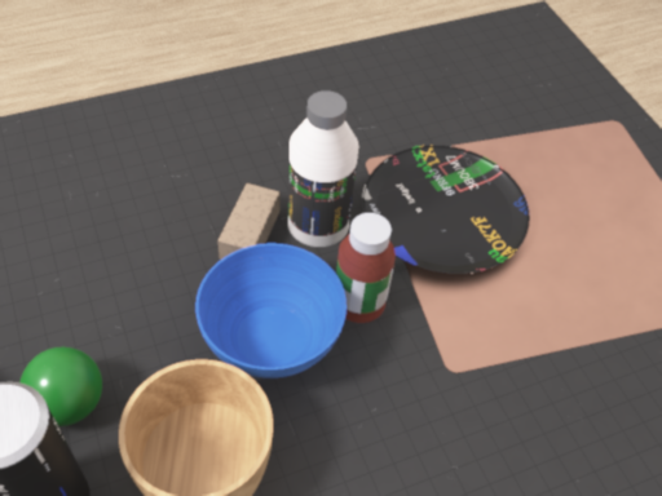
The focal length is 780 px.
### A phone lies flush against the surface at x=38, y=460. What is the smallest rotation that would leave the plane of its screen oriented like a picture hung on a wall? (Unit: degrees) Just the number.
0

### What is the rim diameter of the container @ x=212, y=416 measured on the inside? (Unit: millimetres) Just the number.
95

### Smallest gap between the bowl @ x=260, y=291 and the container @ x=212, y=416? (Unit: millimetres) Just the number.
5

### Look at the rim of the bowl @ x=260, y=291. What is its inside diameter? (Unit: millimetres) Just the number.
110

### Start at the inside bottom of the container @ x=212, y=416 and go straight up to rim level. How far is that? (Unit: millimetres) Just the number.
51

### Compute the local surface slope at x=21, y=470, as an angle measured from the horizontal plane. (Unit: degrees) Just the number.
90

